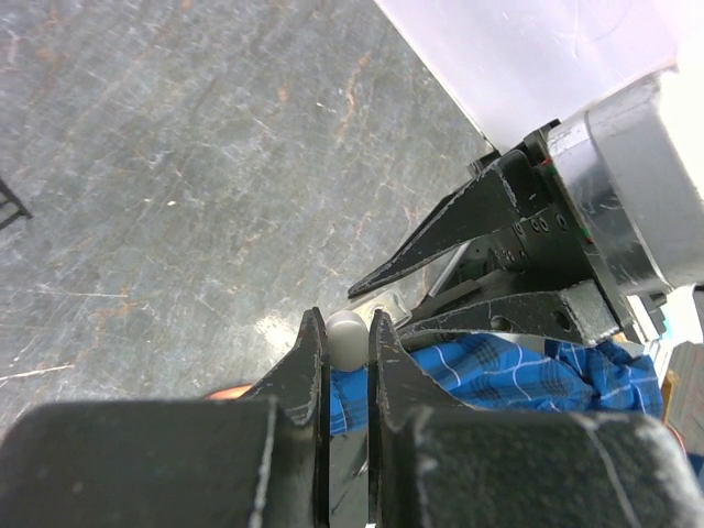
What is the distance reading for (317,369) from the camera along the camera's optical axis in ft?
0.312

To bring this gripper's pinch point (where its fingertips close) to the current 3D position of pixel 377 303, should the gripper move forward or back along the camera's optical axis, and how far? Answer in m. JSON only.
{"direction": "forward", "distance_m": 0.057}

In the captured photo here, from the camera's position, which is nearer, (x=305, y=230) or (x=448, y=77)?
(x=305, y=230)

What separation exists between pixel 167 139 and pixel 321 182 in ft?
0.695

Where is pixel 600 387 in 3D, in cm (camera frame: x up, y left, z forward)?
(-20.6, -40.7, 72.0)

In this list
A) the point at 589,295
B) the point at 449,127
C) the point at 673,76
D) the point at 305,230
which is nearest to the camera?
the point at 673,76

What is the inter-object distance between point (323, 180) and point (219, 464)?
2.031 feet

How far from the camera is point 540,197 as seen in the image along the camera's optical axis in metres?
0.138

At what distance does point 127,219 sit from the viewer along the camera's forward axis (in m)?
0.504

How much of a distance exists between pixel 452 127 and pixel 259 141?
1.199 feet

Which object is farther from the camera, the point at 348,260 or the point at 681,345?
the point at 681,345

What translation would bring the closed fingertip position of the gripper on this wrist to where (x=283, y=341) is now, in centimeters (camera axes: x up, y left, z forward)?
(-8.2, 9.8, 42.1)

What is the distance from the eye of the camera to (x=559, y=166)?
0.094 metres

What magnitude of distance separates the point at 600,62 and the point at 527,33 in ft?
0.390

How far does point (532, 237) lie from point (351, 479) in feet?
1.691

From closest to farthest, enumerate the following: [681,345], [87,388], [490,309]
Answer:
[490,309], [87,388], [681,345]

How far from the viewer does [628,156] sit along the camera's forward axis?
84 mm

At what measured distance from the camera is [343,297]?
2.041 ft

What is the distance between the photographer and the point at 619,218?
0.293ft

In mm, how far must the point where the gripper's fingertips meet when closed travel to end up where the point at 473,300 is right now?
66

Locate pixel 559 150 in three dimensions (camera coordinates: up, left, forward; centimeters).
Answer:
(2.5, -4.4, 9.3)

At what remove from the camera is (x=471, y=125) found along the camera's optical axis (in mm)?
800

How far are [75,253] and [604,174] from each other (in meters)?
0.531

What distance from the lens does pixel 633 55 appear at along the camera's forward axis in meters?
0.622

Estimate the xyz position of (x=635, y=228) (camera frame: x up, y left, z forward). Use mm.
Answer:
(8, -57, 88)

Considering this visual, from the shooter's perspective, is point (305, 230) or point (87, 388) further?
point (305, 230)

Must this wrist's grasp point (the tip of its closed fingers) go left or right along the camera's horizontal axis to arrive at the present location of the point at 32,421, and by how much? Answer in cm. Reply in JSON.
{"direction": "left", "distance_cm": 2.4}
